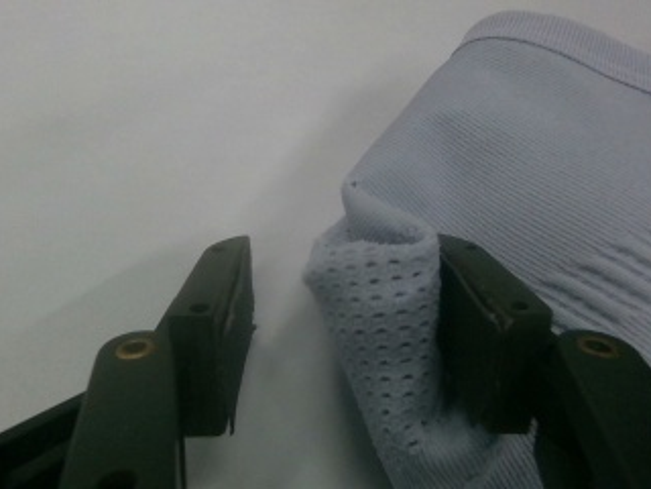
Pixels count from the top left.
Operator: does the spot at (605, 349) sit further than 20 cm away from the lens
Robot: No
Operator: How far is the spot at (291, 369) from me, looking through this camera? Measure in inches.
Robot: About 4 in.
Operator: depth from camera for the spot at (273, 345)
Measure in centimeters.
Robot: Close to 11 cm.
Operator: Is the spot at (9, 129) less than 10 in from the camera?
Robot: Yes
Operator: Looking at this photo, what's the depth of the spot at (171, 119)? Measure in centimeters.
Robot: It's 13 cm away.
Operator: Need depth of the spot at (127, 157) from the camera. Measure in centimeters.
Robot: Roughly 12 cm from the viewpoint.
